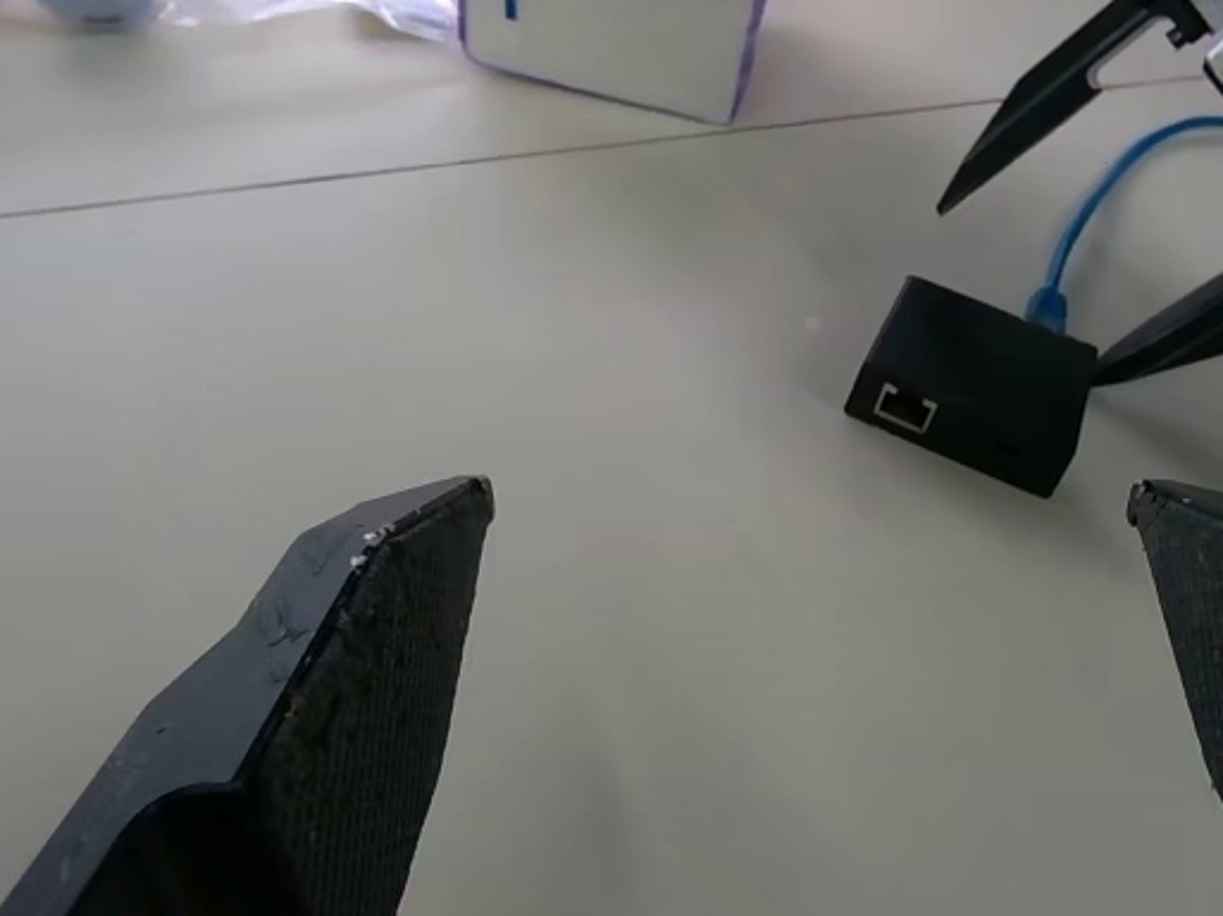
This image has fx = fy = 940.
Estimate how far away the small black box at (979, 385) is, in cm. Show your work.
Actual size ≈ 4.9 cm
Edge pixels: (876, 342), (1079, 427)
Size in the image = √((1079 − 876)² + (427 − 342)²) = 220 px
Distance from the camera = focal length × actual size ÷ size in the image = 940 × 4.9 ÷ 220 = 20.9 cm
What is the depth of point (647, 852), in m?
0.134
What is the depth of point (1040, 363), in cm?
22.0
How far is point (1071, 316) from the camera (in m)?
0.260
